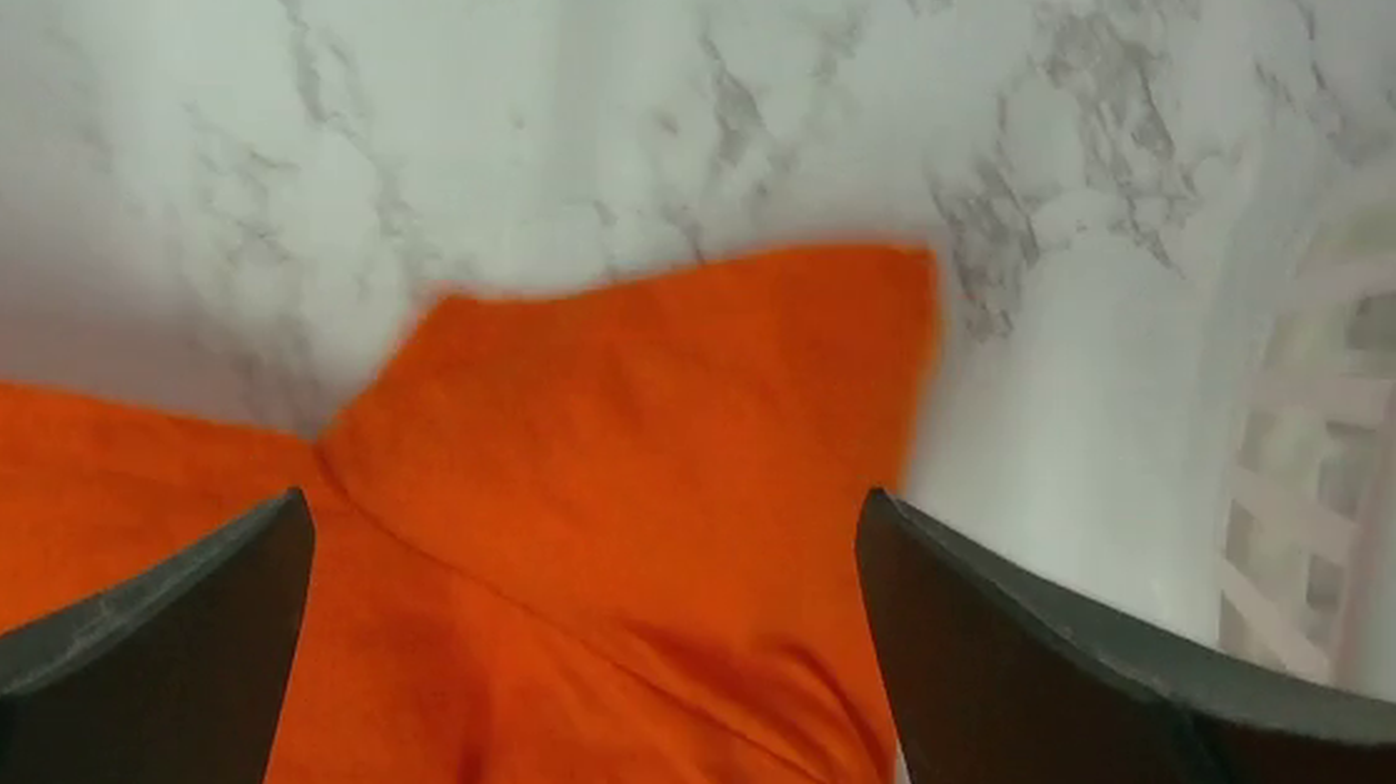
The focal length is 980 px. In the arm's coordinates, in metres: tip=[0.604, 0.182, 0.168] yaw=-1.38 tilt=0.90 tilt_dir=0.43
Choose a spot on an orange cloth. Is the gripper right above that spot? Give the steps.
Orange cloth: pixel (588, 742)
Going straight down, the gripper lands at: (724, 453)
Error right in the picture ≈ -0.044 m
Error up in the picture ≈ -0.091 m
Picture right, in the arm's axes = (cos(yaw), sin(yaw)) = (cos(-1.38), sin(-1.38)) = (0.190, -0.982)
Picture up, in the arm's axes = (-sin(yaw), cos(yaw)) = (0.982, 0.190)
Move = error right × picture right + error up × picture up = -0.044 × (0.190, -0.982) + (-0.091) × (0.982, 0.190) = (-0.098, 0.026) m
New position = tip + move = (0.604, 0.182) + (-0.098, 0.026) = (0.506, 0.208) m
Length of the move = √((-0.098)² + 0.026²) = 0.101 m
Lined up (within 0.02 m)? 0.101 ≥ 0.02, so no
